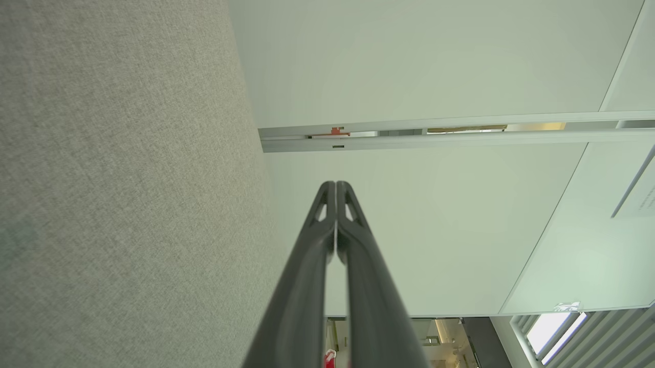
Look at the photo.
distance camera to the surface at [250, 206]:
35.5 cm
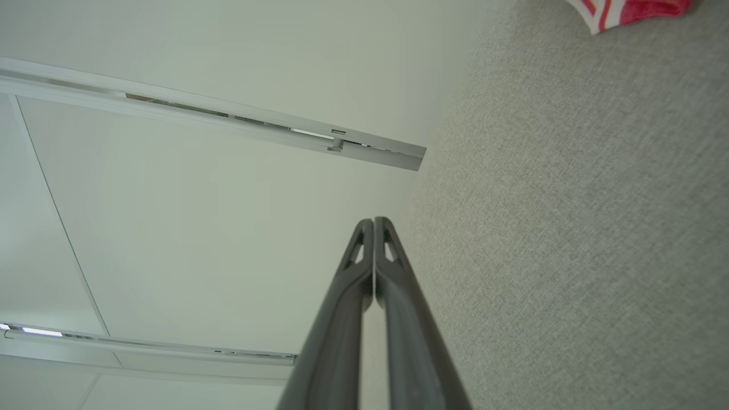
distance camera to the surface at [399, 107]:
68.1 cm
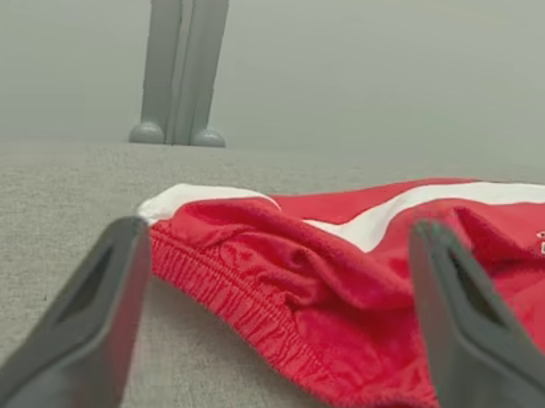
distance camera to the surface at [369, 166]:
47.0 cm
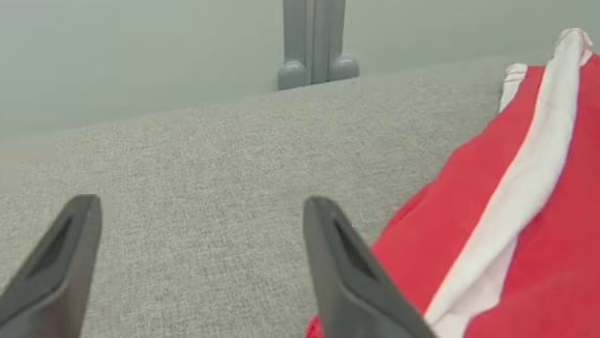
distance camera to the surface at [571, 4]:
78.3 cm
